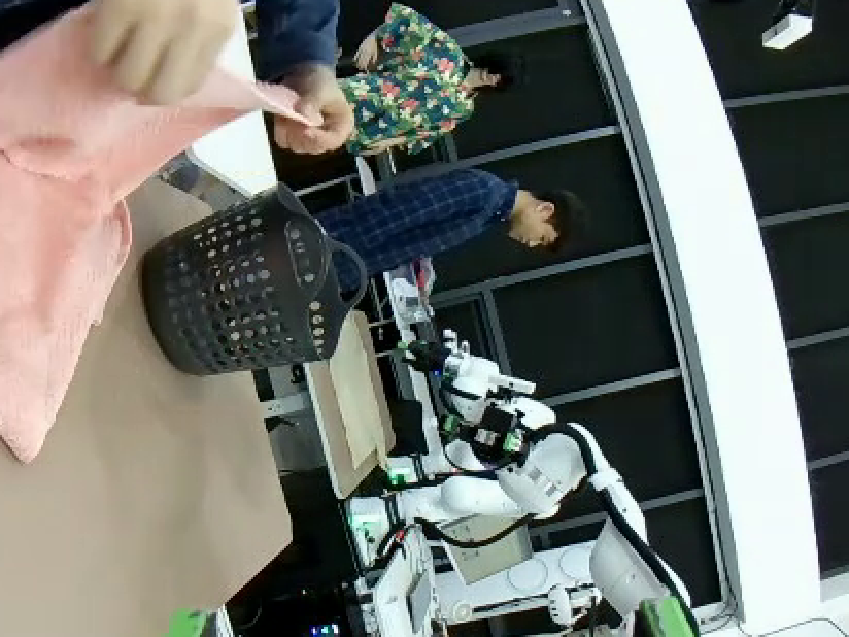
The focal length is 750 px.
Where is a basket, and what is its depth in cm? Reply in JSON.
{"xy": [242, 297], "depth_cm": 85.8}
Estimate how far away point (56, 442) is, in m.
0.636
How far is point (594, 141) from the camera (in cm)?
478.0
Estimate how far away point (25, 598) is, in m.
0.534
